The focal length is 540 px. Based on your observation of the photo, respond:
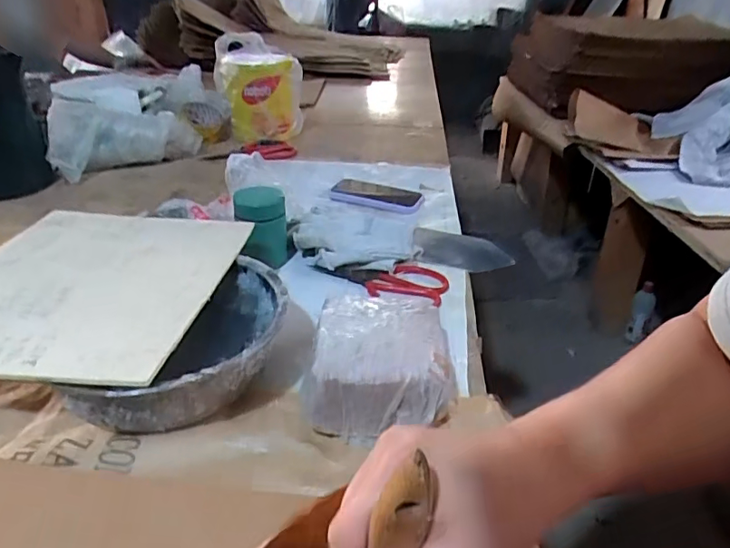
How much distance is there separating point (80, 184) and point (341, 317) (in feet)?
2.24

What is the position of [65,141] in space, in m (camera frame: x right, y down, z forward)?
(-0.515, -0.227, 0.947)

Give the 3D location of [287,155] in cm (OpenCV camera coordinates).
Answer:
(-16.2, -24.7, 113.4)

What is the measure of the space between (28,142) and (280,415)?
752 mm

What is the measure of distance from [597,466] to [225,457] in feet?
0.92

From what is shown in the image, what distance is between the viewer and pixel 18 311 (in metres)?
0.46

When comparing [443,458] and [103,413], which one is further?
[103,413]

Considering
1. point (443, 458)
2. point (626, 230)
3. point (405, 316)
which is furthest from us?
point (626, 230)

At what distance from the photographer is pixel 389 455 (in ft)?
0.80

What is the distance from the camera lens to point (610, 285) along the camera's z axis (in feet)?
5.89

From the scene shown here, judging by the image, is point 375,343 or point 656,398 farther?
point 375,343

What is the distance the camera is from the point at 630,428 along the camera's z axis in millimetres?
280

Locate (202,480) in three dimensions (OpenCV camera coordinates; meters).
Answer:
(-0.118, 0.150, 0.397)

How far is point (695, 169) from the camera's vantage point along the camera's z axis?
143.1 centimetres

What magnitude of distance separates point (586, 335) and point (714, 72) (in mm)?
1167

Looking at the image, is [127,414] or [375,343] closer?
[127,414]

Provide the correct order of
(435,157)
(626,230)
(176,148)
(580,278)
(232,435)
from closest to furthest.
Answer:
(232,435) < (176,148) < (435,157) < (626,230) < (580,278)

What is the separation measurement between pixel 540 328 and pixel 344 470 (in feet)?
4.76

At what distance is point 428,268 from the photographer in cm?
71.5

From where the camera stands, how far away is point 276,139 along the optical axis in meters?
1.19

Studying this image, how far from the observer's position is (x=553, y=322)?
1.76m

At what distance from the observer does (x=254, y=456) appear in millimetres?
428

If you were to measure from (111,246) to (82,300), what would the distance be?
13.0cm
